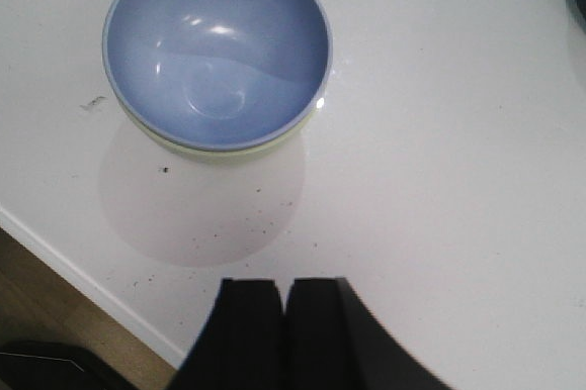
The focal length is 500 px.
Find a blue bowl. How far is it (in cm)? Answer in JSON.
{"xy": [216, 36], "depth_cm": 35.1}
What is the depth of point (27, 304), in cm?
102.5
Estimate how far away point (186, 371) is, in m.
0.08
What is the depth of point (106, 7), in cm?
39.2
